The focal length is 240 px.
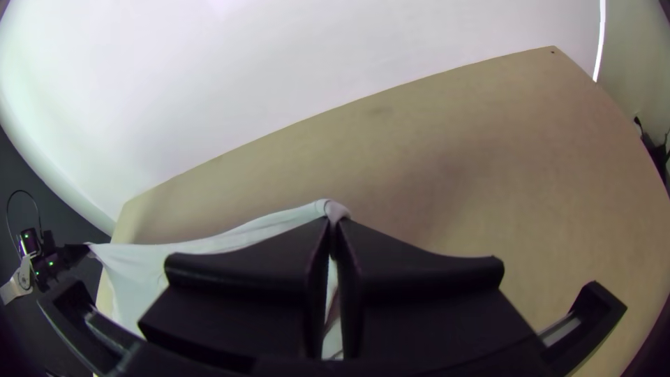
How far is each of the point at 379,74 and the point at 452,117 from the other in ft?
0.413

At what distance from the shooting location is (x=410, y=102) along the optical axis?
0.908ft

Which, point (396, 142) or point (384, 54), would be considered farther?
point (384, 54)

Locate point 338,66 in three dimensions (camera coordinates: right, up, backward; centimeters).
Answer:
(0.6, 12.6, -31.1)

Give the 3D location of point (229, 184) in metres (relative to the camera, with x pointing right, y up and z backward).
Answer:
(-0.158, -0.038, -0.338)

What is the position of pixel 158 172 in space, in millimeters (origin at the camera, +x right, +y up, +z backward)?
(-432, -33, -478)

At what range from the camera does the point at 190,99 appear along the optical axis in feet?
1.127

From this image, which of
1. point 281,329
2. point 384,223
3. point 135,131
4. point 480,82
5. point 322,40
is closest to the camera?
point 281,329

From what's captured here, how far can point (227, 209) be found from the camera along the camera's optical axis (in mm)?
303

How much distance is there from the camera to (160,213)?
399 millimetres

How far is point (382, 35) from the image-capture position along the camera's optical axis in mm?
276

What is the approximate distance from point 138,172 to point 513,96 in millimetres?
776

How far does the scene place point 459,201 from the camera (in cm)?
17.8

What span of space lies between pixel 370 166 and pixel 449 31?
21.5 centimetres

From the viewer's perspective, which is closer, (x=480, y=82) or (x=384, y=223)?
(x=384, y=223)

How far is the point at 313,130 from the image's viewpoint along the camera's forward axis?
32.4 centimetres

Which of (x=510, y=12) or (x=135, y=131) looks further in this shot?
(x=135, y=131)

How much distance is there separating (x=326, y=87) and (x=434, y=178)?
20.3cm

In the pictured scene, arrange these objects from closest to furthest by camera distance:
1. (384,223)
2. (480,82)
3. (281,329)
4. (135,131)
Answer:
(281,329), (384,223), (480,82), (135,131)

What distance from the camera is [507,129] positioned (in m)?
0.192

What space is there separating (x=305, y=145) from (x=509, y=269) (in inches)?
10.53

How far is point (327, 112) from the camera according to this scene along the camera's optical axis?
1.112 feet

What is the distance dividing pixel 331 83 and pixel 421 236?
0.239 meters
